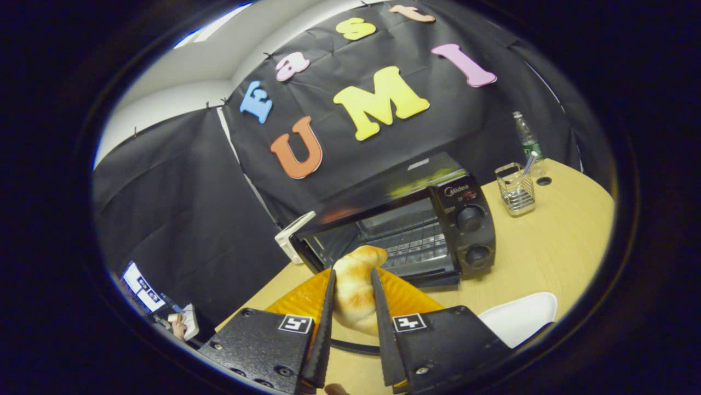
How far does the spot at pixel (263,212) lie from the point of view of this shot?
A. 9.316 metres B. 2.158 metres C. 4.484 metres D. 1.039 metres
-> D
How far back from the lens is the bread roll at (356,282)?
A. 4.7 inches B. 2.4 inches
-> A
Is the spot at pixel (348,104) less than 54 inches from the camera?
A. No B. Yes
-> B
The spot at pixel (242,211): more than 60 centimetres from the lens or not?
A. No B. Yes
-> B
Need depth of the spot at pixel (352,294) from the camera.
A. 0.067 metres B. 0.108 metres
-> B
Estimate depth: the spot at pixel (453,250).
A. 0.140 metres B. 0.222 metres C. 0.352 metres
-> B
